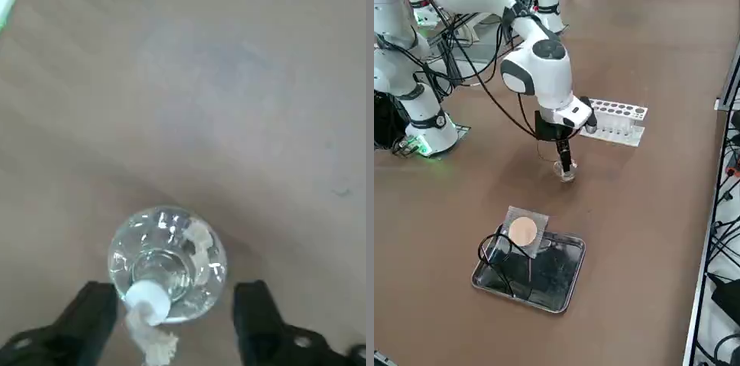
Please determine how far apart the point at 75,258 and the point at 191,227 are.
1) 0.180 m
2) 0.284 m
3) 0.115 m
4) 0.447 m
3)
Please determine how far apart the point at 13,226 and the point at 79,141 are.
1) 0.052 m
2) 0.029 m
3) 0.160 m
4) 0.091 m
4)
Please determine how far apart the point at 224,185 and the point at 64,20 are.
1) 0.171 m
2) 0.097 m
1)
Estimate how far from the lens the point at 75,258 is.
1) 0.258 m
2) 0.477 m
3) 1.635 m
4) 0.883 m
1)
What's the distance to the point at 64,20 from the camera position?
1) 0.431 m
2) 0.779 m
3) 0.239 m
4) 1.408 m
3)
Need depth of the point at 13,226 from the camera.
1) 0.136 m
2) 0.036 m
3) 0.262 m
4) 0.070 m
3)
